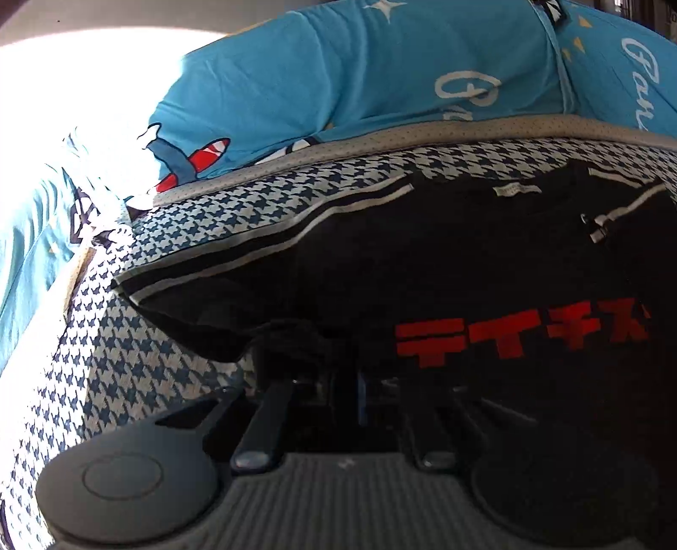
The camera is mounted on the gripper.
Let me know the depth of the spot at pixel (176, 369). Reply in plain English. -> I'd estimate 0.200 meters.
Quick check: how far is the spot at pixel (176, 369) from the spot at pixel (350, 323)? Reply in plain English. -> Looks like 0.131 meters.
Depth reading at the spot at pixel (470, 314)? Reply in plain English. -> It's roughly 0.172 meters from the lens.
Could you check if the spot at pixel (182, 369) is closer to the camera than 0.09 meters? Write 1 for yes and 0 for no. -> 0
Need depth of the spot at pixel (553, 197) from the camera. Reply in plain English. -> Depth: 0.207 meters.
